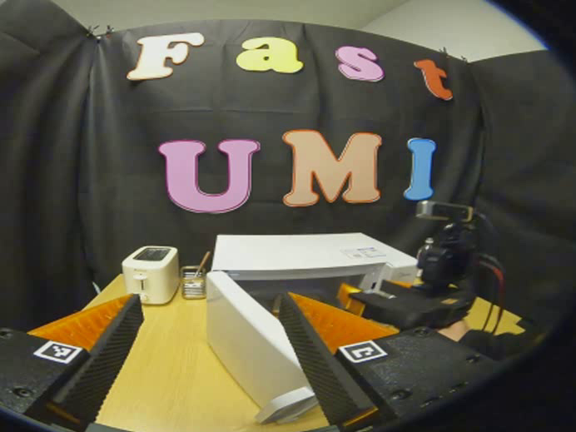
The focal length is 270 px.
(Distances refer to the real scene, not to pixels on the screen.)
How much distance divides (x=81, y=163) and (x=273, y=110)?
65.4 cm

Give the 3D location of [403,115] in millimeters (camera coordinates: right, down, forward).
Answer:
(472, -413, 893)

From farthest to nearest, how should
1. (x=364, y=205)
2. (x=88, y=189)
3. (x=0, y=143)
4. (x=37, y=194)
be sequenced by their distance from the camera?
(x=364, y=205)
(x=88, y=189)
(x=37, y=194)
(x=0, y=143)

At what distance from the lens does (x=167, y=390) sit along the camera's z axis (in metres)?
0.334

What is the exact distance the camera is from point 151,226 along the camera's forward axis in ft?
2.454

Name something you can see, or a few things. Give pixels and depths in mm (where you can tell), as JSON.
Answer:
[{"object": "table", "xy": [171, 376], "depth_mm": 377}, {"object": "swung-out door", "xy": [254, 347]}]

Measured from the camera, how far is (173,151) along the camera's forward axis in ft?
2.355

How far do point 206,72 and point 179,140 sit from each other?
0.267 meters

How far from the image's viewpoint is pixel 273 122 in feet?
2.547

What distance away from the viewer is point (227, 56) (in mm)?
690

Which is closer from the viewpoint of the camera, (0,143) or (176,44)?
(0,143)

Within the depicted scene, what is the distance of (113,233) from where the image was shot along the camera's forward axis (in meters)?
0.716

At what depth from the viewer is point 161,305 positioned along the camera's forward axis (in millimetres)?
626

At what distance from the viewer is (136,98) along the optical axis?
65.1cm

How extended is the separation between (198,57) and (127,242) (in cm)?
73.4

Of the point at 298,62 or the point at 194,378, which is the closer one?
the point at 194,378

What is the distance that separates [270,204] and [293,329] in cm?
71.3

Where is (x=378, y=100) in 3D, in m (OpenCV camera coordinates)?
(0.362, -0.459, 0.858)
